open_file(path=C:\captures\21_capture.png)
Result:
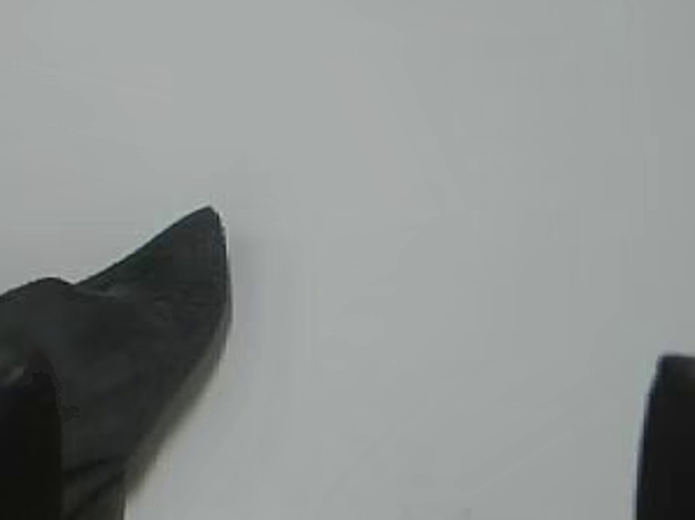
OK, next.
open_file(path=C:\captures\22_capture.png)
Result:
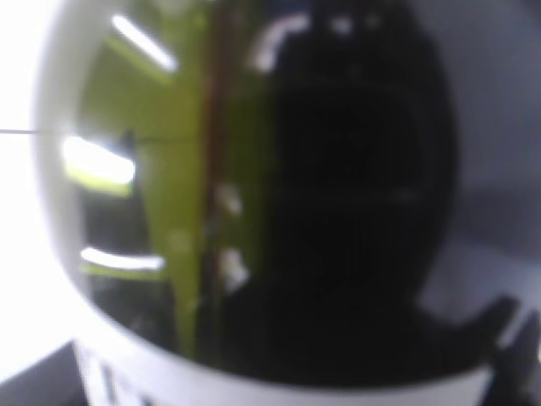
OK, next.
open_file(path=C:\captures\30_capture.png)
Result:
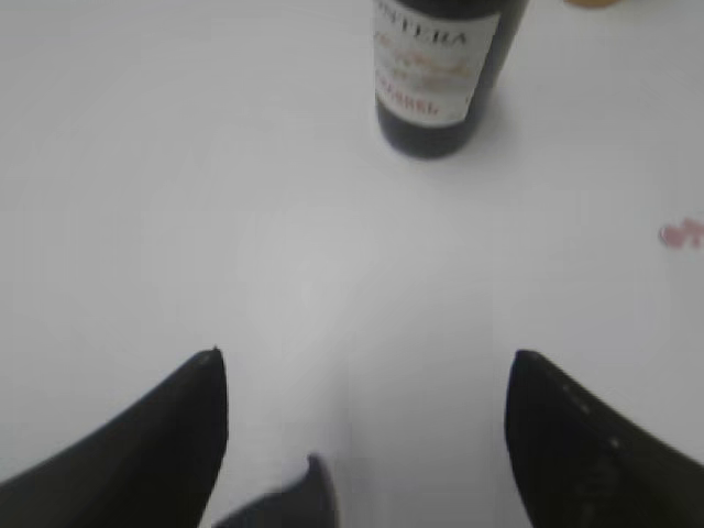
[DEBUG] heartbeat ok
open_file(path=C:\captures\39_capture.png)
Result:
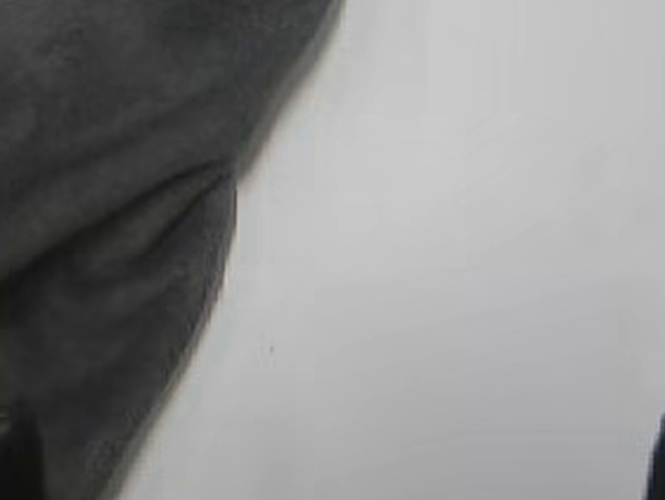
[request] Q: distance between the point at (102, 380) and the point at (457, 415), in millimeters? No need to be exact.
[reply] 74 millimeters
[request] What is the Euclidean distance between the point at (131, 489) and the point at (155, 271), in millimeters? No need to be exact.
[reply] 45 millimeters
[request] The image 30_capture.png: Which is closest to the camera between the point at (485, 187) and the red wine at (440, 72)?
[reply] the red wine at (440, 72)
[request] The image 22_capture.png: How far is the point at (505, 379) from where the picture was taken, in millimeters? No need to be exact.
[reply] 75 millimeters
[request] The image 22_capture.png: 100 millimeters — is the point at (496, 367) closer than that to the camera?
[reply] yes
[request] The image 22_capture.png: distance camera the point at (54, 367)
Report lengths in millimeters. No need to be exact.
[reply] 80 millimeters
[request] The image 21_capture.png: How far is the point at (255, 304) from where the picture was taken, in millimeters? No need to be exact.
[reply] 342 millimeters
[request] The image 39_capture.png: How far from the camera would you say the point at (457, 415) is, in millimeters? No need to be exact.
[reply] 243 millimeters
